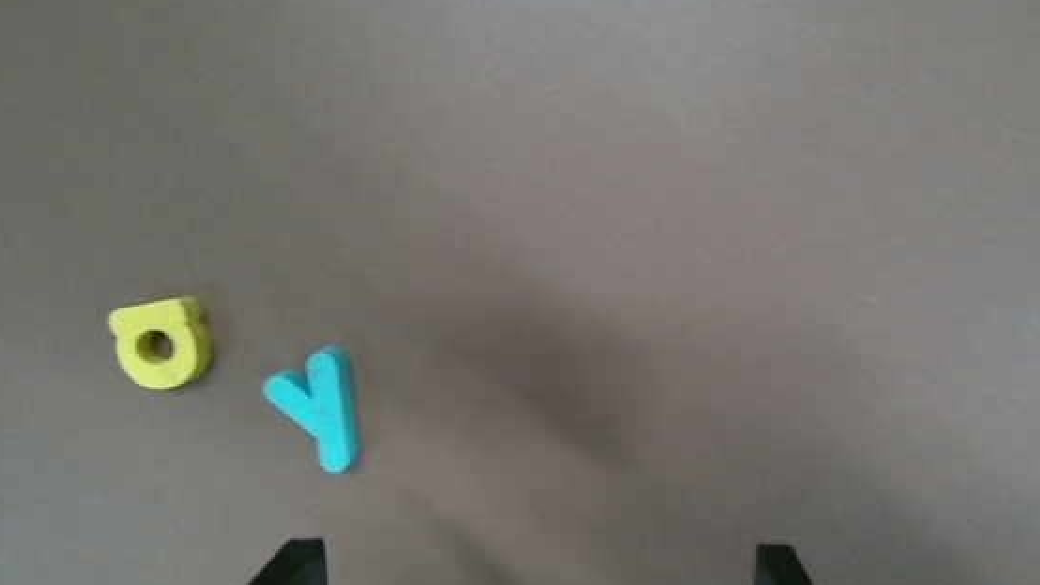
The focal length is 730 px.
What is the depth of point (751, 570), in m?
0.206
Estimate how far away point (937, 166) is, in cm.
18.5
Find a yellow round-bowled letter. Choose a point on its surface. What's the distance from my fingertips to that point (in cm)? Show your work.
Where the fingertips would meet: at (547, 561), depth ≈ 16.4 cm
Yellow round-bowled letter: at (162, 343), depth ≈ 21.1 cm
Forward = object depth - fingertip depth = 21.1 - 16.4 = 4.7 cm
Right of the fingertips ≈ -11.6 cm
Down from the fingertips ≈ -4.6 cm
Straight-line distance = √(forward² + right² + down²) = √(4.7² + (-11.6)² + (-4.6)²) = 13.3 cm
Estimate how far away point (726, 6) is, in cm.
18.5
